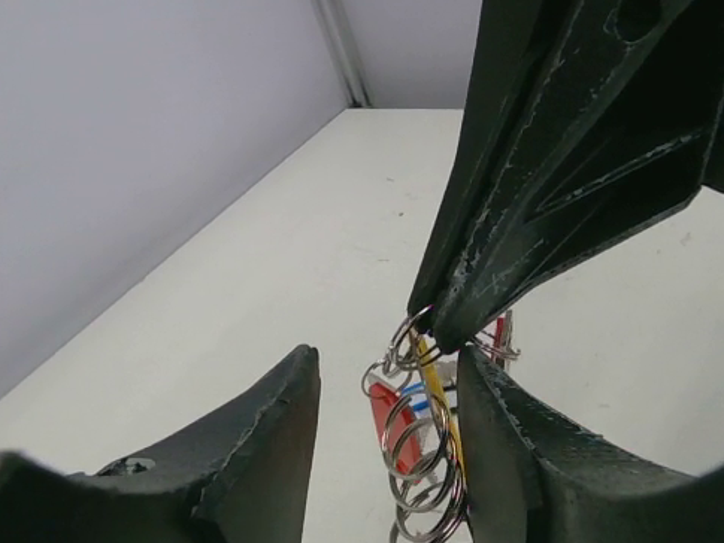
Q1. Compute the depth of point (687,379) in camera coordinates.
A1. 14.1 inches

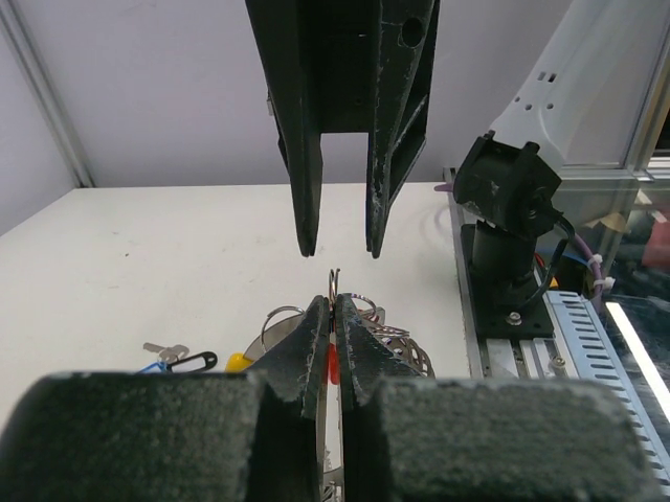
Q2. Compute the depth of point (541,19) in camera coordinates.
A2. 22.6 inches

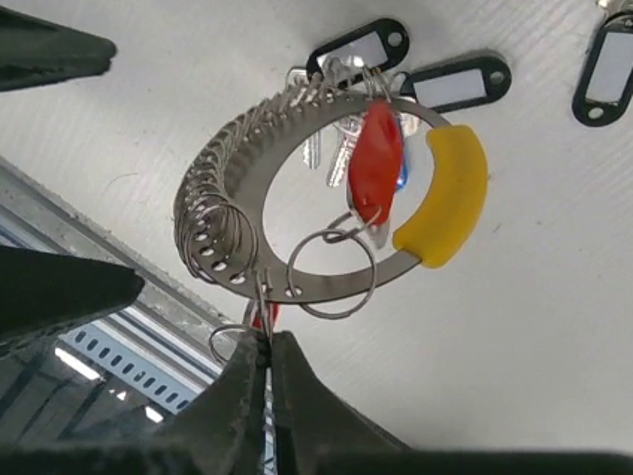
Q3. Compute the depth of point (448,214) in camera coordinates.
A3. 6.8 inches

